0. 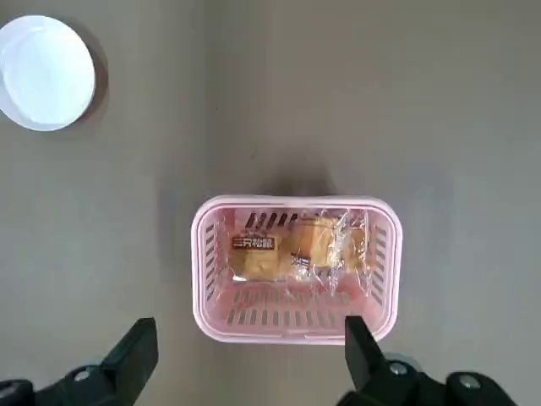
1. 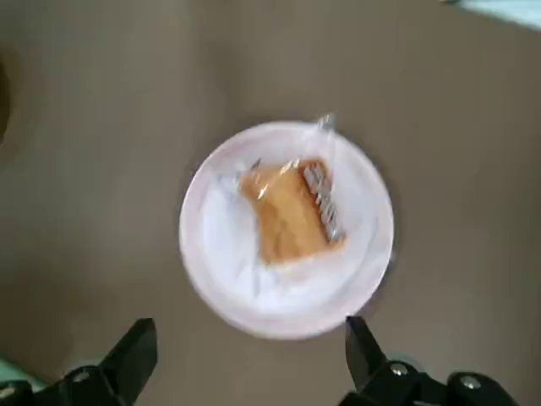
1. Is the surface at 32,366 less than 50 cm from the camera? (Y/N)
Y.
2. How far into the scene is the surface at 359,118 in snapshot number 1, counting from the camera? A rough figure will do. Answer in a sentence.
From where the picture was taken, the surface at 359,118 in snapshot number 1 is about 30 cm away.
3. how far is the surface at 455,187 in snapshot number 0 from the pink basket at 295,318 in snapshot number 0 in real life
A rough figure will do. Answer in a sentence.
The distance of the pink basket at 295,318 in snapshot number 0 from the surface at 455,187 in snapshot number 0 is about 35 cm.
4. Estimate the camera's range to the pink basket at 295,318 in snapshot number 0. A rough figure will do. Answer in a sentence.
Measured from the camera, the pink basket at 295,318 in snapshot number 0 is 50 cm away.
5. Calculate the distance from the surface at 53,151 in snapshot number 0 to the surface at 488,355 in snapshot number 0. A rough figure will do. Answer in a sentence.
The 3D distance between the surface at 53,151 in snapshot number 0 and the surface at 488,355 in snapshot number 0 comes to 87 cm.
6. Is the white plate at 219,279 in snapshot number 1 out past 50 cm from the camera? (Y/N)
N.
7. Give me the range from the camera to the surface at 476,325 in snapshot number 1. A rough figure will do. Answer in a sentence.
The camera's distance to the surface at 476,325 in snapshot number 1 comes out to 29 cm.
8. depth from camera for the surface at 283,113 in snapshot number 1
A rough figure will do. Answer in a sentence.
The photo places the surface at 283,113 in snapshot number 1 at a depth of 30 cm.
